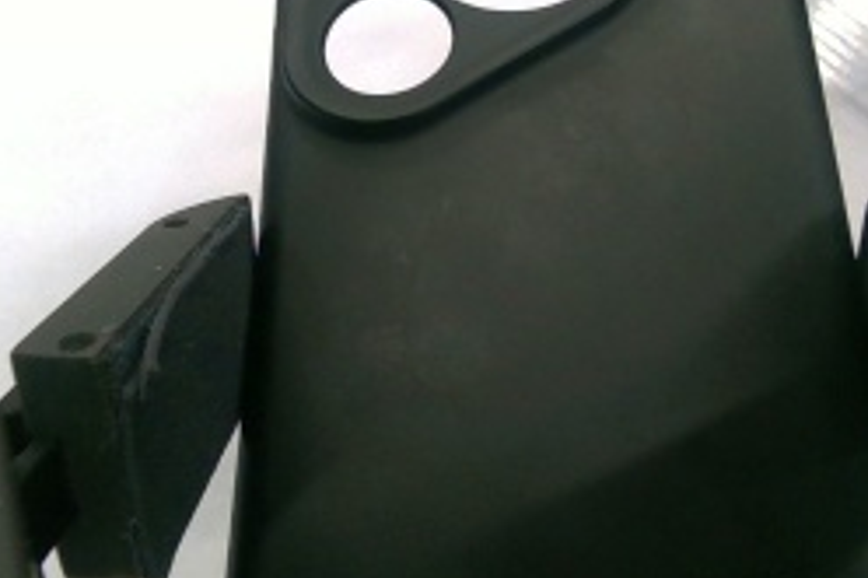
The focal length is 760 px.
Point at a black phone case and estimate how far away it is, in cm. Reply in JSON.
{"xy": [565, 460], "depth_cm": 7.3}
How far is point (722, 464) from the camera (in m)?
0.073
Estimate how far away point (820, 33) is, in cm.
31.4
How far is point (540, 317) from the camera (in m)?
0.078
